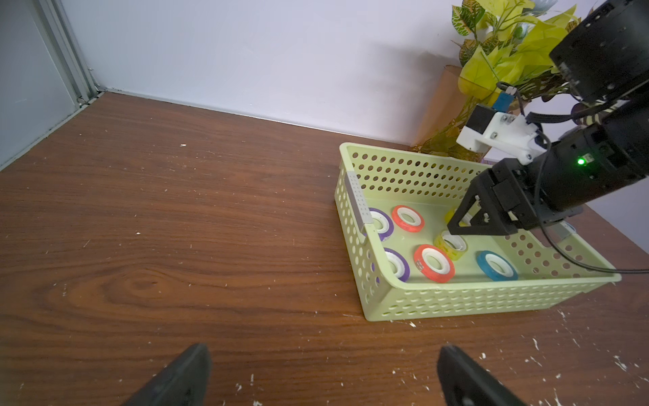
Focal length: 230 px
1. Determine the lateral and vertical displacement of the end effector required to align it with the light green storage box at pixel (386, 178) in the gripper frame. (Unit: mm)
The in-plane displacement from the gripper axis to the light green storage box at pixel (386, 178) amounts to 100 millimetres right and 28 millimetres down.
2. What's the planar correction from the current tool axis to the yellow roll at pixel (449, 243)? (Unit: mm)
To line the gripper up with the yellow roll at pixel (449, 243) in its own frame, it should move 188 millimetres right and 100 millimetres down.
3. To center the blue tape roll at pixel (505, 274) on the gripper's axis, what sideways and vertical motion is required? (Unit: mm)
In the tool frame, pointing the fingers straight at the blue tape roll at pixel (505, 274) calls for a shift of 263 millimetres right and 131 millimetres down.
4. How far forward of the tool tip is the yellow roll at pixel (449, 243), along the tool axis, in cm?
Only counting the approach direction, the yellow roll at pixel (449, 243) is forward of the fingertip plane by 22.6 centimetres.
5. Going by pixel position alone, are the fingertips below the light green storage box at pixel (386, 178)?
Yes.
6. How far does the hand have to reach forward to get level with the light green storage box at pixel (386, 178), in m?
In the pointing direction, the distance still to close between the jaws and the light green storage box at pixel (386, 178) is 0.294 metres.
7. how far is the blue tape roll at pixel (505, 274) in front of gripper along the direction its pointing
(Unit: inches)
The gripper's remaining advance to be level with the blue tape roll at pixel (505, 274) is 7.8 inches.
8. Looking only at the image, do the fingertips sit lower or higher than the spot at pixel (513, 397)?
In the image, the fingertips appear higher than the spot at pixel (513, 397).
